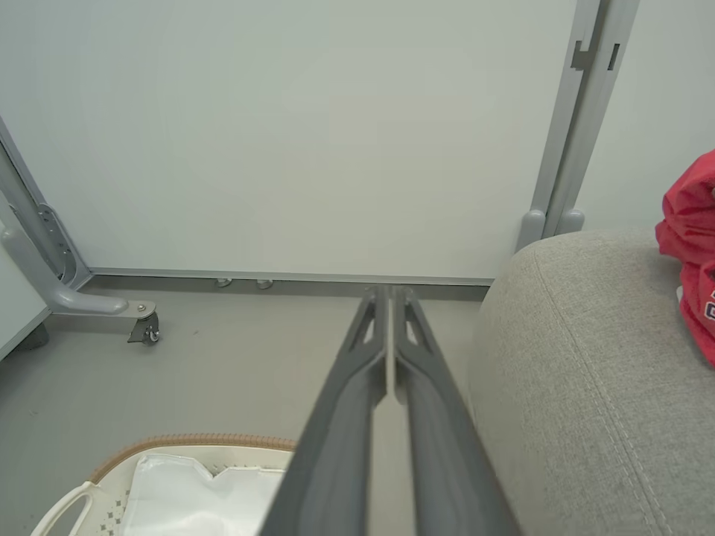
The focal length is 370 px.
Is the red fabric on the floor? No, the red fabric is resting on the grey upholstered surface.
I'd like to know which is nearer the camera: the point at (278, 208) or the point at (673, 397). the point at (673, 397)
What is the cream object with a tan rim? It is a basket with a handle.
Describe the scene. A grey gripper points forward over a plain grey floor toward large white panels with metal frames. A grey upholstered piece with red fabric on it is on the right, and a cream basket holding something white is at the lower left. A metal leg with a caster wheel stands at the left.
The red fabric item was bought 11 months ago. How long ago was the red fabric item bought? The red fabric item was bought 11 months ago.
Who's farther from the camera here, the seat at (593, 401) or the point at (211, 219)? the point at (211, 219)
